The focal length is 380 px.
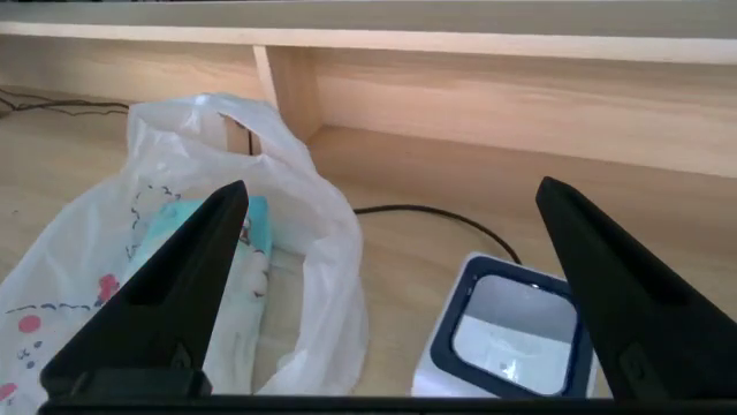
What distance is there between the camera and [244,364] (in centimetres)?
26.4

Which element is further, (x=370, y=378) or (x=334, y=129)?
(x=334, y=129)

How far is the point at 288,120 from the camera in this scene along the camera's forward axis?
0.51 m

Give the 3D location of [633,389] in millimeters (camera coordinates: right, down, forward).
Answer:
(54, 37, 77)

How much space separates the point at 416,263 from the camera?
367 millimetres

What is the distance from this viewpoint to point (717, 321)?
69mm

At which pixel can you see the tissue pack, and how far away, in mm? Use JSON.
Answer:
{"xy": [250, 259], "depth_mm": 321}

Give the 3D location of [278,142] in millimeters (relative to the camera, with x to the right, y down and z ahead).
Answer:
(-80, -57, 335)

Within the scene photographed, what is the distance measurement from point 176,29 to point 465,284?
41.3 cm

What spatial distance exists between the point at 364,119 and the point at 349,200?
0.536ft

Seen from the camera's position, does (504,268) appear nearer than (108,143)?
Yes

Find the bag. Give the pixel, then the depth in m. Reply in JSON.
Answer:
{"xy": [298, 231], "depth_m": 0.369}

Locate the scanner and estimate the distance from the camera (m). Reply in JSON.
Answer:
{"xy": [506, 334], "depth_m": 0.239}

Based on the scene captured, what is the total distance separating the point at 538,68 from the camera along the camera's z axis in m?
0.43

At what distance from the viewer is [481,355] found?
0.23 metres

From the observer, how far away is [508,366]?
224mm

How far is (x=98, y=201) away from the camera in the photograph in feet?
1.08

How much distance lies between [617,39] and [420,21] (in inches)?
6.59

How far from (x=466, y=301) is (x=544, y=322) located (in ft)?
0.16
